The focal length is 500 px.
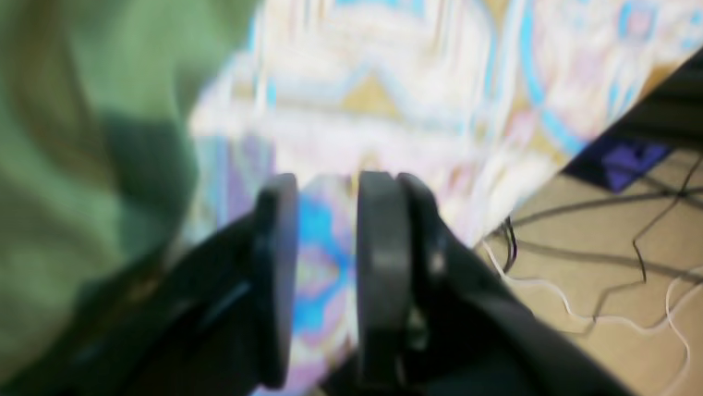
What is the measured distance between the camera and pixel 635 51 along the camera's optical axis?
17.1 centimetres

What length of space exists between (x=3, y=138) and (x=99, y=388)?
3.52 inches

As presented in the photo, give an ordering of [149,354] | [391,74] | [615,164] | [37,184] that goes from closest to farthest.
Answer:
[149,354] < [37,184] < [391,74] < [615,164]

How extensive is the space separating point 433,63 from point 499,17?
0.080 ft

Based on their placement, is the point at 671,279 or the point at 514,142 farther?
the point at 671,279

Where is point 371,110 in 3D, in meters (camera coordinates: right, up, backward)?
(0.006, 0.026, -0.152)

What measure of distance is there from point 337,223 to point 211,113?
0.050 m

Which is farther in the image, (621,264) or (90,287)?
(621,264)

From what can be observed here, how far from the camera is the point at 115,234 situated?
0.135 m

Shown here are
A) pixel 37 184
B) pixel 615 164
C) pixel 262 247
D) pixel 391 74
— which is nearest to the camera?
pixel 262 247

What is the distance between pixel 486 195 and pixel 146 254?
0.356ft

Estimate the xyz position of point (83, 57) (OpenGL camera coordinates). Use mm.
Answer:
(-64, 33, -122)

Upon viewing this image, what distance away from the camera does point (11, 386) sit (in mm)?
133

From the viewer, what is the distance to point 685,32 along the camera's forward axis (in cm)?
17.4

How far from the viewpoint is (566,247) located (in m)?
1.173

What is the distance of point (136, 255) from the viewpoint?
5.26 inches

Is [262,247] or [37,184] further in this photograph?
[37,184]

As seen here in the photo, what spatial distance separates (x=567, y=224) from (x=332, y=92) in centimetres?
112.8

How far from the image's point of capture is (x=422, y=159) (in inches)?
6.33

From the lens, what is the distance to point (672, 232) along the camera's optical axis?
1.248 meters

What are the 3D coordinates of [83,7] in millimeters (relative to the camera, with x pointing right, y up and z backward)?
(-63, 44, -120)

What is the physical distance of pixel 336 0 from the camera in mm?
142
